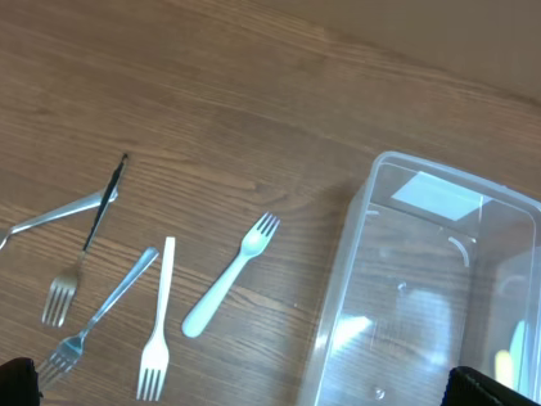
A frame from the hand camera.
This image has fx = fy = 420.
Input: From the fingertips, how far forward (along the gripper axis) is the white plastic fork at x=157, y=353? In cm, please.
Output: 25.5 cm
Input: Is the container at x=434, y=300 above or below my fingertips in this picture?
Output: above
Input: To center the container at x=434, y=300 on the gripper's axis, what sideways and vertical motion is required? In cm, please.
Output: right: 21.8 cm, down: 20.5 cm
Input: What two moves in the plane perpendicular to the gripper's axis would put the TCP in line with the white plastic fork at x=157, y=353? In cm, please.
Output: left: 8.7 cm, down: 22.5 cm
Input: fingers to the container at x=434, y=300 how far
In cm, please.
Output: 43.8 cm
